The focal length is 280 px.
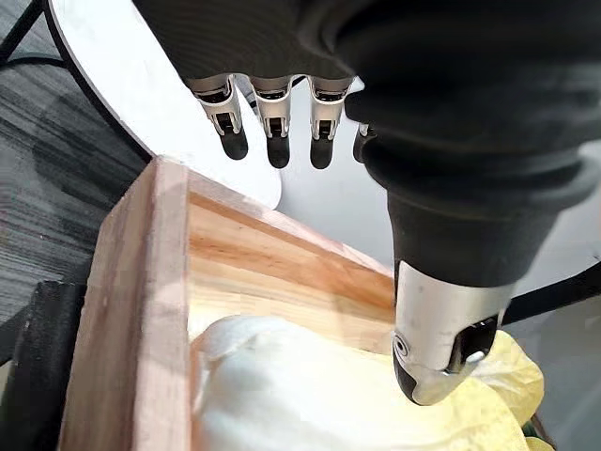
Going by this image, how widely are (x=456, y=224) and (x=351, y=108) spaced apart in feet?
0.117

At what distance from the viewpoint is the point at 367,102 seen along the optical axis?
6.1 centimetres

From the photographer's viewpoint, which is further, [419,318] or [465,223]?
[419,318]

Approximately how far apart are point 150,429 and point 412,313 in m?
0.076

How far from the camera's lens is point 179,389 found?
0.080 metres

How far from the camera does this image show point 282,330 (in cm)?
13.6

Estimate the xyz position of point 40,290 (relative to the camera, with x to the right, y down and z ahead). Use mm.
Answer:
(-114, 24, 121)

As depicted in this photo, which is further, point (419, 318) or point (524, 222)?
point (419, 318)

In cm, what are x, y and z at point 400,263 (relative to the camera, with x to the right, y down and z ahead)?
(2.6, 0.8, 8.2)

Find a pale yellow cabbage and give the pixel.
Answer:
(310, 395)

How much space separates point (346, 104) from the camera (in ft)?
0.227

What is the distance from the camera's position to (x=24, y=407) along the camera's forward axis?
0.098m

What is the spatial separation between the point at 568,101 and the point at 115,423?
12.0 centimetres

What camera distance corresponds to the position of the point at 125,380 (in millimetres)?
78

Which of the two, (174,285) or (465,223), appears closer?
(465,223)

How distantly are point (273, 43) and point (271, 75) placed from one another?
18mm

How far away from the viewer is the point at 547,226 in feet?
0.201

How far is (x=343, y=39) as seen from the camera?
58 millimetres
